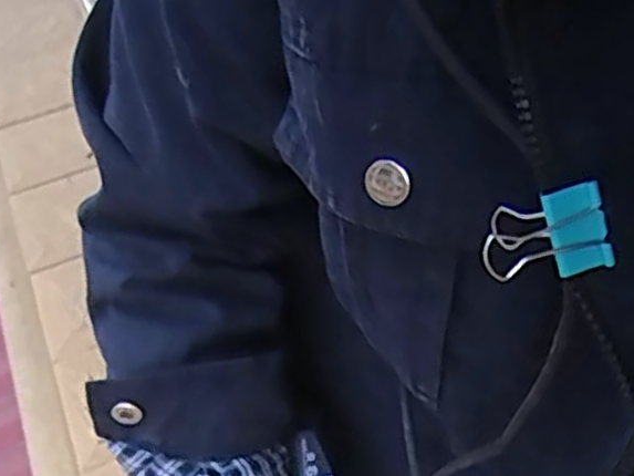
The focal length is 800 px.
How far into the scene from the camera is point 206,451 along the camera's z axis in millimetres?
372

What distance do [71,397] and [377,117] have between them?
0.45 m

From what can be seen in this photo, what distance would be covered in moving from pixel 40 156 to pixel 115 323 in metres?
0.43

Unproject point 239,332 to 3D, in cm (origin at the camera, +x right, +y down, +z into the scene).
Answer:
(-3.8, 4.6, 39.3)

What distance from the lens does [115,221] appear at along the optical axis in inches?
15.03

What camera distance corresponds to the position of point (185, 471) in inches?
14.55

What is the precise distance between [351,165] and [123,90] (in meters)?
0.14

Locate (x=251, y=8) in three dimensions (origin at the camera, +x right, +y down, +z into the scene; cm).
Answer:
(-2.3, -7.9, 27.7)

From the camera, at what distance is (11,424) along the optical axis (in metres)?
1.33

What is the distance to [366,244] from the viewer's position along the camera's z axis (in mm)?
291

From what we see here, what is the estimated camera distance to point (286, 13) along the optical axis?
247 millimetres

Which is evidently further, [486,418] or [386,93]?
[486,418]

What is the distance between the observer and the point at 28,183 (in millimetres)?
754

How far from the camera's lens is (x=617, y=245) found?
229 mm

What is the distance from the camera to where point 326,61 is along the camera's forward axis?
0.24 metres

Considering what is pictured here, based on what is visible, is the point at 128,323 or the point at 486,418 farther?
the point at 128,323

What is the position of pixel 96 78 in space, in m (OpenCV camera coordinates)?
(-0.105, -0.076, 0.382)

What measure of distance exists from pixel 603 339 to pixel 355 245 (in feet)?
0.32

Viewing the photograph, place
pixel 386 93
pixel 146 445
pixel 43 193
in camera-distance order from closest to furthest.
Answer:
pixel 386 93 → pixel 146 445 → pixel 43 193

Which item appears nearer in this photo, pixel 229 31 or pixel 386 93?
pixel 386 93

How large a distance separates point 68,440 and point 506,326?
432mm

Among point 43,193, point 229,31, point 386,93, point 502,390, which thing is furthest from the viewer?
point 43,193

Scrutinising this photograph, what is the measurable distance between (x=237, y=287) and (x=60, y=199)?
40.2 centimetres
